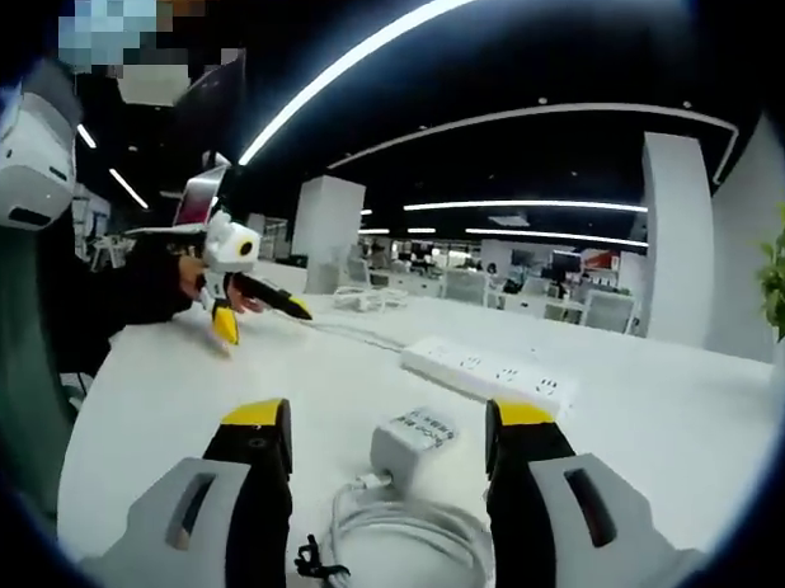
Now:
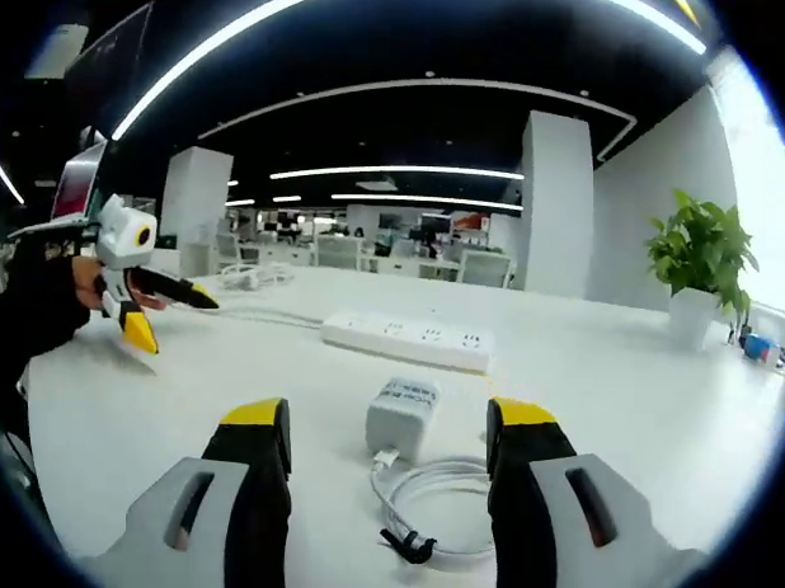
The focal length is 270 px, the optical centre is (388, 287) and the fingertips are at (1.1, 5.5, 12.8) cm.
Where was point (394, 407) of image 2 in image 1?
[399, 434]
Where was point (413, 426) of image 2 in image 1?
[409, 457]
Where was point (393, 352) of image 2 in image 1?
[462, 386]
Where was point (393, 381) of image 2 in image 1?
[418, 410]
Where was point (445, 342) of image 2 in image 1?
[518, 383]
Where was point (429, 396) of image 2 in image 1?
[444, 433]
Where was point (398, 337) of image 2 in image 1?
[472, 372]
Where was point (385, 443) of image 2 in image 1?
[383, 468]
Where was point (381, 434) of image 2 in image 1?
[382, 458]
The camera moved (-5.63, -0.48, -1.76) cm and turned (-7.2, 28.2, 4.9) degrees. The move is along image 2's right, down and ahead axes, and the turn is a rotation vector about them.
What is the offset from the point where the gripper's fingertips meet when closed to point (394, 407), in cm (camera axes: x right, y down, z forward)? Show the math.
In image 1: (399, 434)
Lens distortion: large, but it mostly cancels out here
Without the rotation = (399, 434) rotated by (7.2, -28.2, -4.9) degrees = (273, 408)
Disparity in x = 273 - 394 = -121 px
Pixels from centre = 273 - 388 = -115 px
Depth = (focal length × move right - pixels from centre × move ahead) / disparity = (270 × (-5.63) - (-115) × (-1.76)) / (-121) = (-1520.1 - 202.4) / (-121) = -1722.5 / (-121) = 14.2 cm
Right of the camera ≈ 0.3 cm
Down from the camera ≈ 6.8 cm
From the fingertips = (right, down, depth) - fingertips = (0.3, 6.8, 14.2) - (1.1, 5.5, 12.8) = (-0.8, 1.3, 1.4) cm
Would the fingertips close on that exact spot? maybe
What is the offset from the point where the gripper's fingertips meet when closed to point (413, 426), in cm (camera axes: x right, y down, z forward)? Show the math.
In image 1: (409, 457)
Lens distortion: large, but it mostly cancels out here
Without the rotation = (409, 457) rotated by (7.2, -28.2, -4.9) degrees = (287, 426)
Disparity in x = 287 - 413 = -126 px
Pixels from centre = 287 - 388 = -101 px
Depth = (focal length × move right - pixels from centre × move ahead) / disparity = (270 × (-5.63) - (-101) × (-1.76)) / (-126) = (-1520.1 - 177.76) / (-126) = -1697.86 / (-126) = 13.5 cm
Right of the camera ≈ 1.4 cm
Down from the camera ≈ 7.7 cm
From the fingertips = (right, down, depth) - fingertips = (1.4, 7.7, 13.5) - (1.1, 5.5, 12.8) = (0.3, 2.2, 0.7) cm
Would the fingertips close on that exact spot? no
